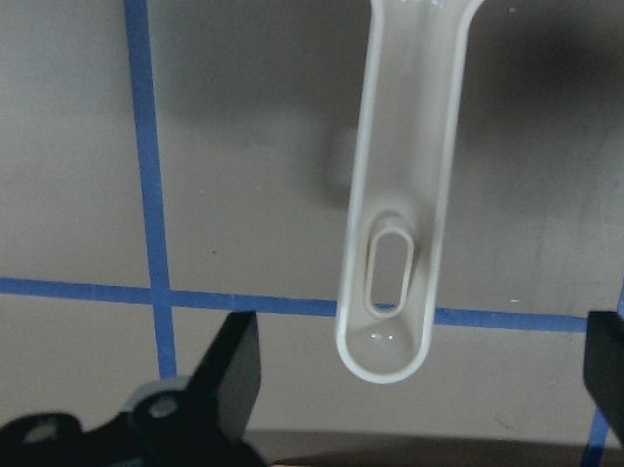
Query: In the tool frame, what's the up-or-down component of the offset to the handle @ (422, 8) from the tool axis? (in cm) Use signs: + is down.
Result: -9.5
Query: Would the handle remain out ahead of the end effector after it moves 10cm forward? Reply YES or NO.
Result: NO.
